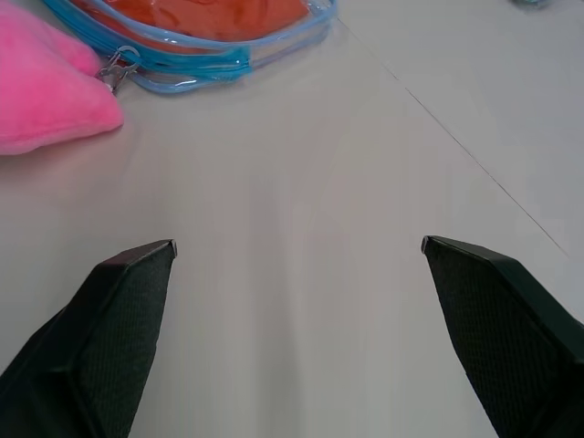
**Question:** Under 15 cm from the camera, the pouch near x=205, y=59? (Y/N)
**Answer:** N

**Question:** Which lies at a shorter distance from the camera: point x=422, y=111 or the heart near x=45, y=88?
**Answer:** the heart near x=45, y=88

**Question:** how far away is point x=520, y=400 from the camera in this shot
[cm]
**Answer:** 6.3 cm

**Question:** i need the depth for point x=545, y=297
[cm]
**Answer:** 6.5 cm

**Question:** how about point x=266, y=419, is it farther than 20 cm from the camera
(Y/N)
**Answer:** N

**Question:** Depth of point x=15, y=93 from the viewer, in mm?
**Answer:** 153 mm

